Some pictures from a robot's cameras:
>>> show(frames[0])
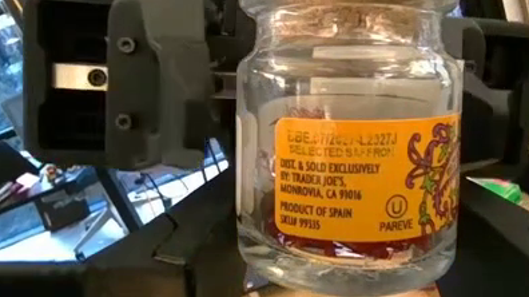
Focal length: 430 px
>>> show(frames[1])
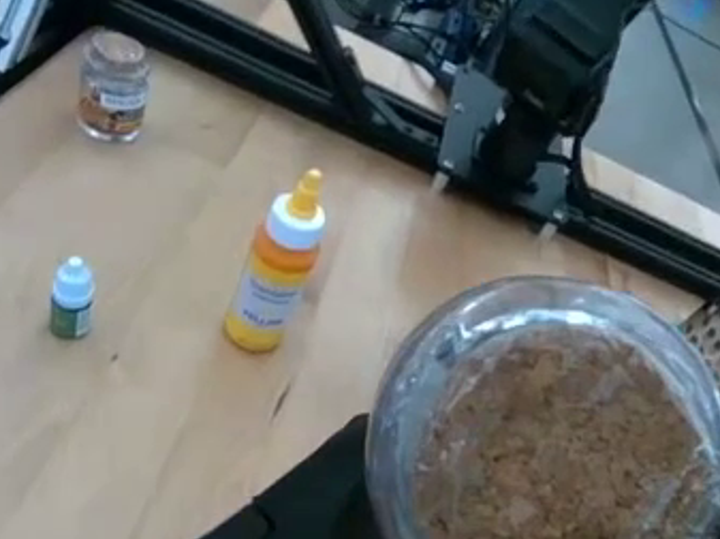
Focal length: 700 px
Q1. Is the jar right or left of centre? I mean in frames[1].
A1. Left

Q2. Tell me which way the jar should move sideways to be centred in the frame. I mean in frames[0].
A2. Left

